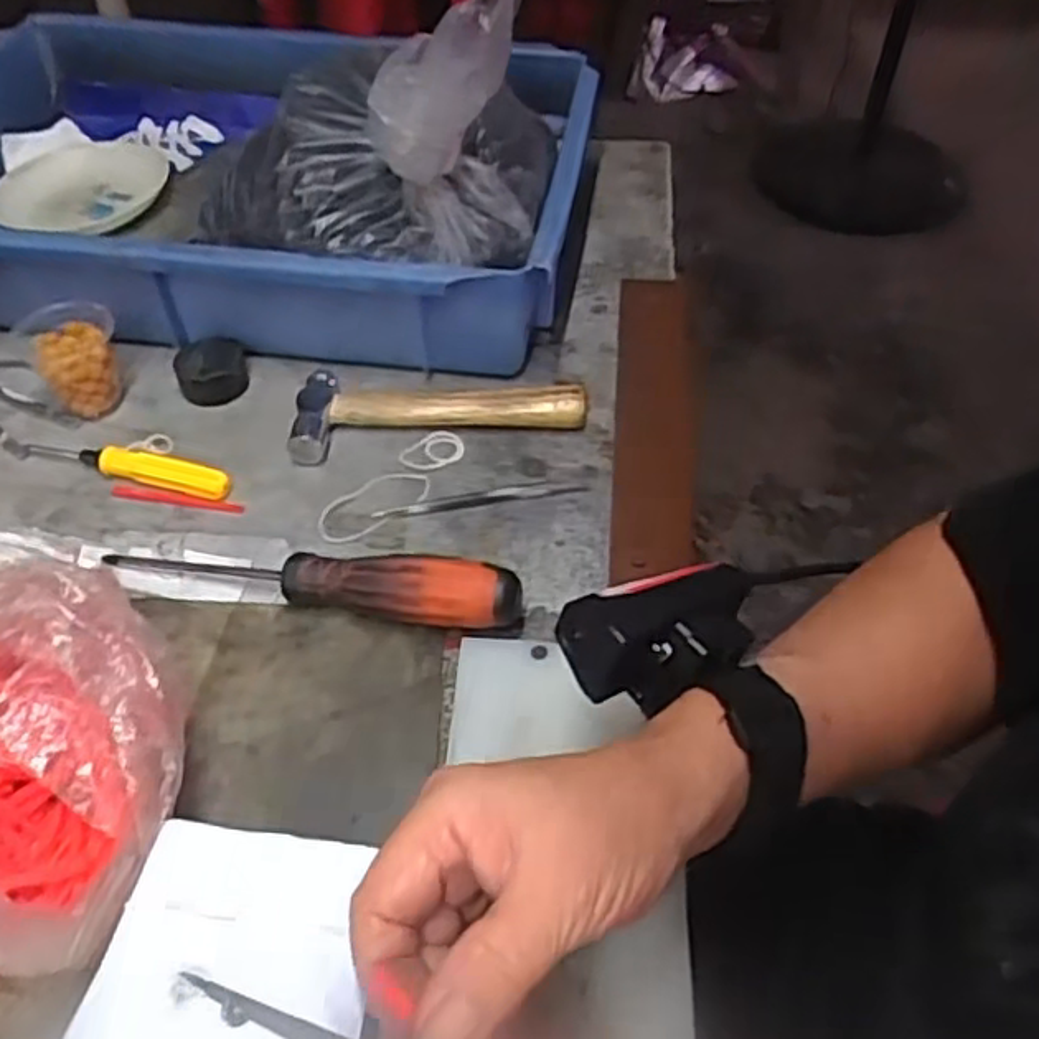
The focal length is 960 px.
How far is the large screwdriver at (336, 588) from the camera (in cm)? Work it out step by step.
Edges: (101, 562), (522, 598)
True span across the line of sight ≈ 19.1 cm
Apparent span = √((522 - 101)² + (598 - 562)²) = 423 px
Distance from the camera = focal length × true span / apparent span = 960 × 19.1 / 423 = 43.3 cm
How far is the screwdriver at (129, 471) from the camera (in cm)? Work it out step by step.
Edges: (24, 443), (231, 489)
True span across the line of sight ≈ 11.1 cm
Apparent span = √((231 - 24)² + (489 - 443)²) = 212 px
Distance from the camera = focal length × true span / apparent span = 960 × 11.1 / 212 = 50.3 cm
